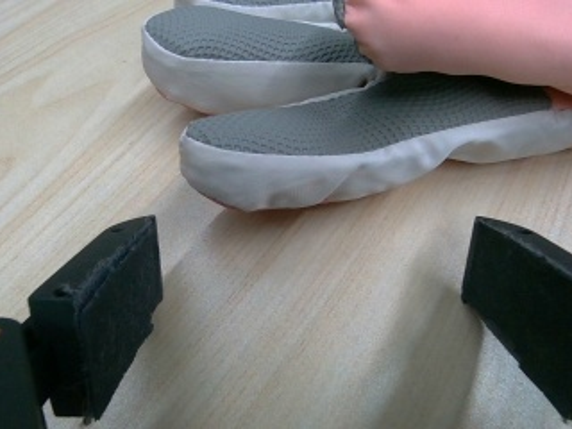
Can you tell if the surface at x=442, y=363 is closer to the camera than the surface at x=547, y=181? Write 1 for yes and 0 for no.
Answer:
1
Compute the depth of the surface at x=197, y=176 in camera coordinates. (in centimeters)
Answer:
Approx. 9.4 cm.
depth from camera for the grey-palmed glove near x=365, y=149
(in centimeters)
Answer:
Approx. 10.0 cm.
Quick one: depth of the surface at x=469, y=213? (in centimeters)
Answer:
Approx. 11.7 cm.
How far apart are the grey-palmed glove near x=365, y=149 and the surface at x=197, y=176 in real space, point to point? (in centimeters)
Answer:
Approx. 4.3 cm.
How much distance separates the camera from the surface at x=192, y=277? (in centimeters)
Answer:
Approx. 10.6 cm.
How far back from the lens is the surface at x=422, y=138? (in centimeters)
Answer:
Approx. 10.4 cm.
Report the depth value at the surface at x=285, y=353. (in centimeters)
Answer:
Approx. 9.7 cm.
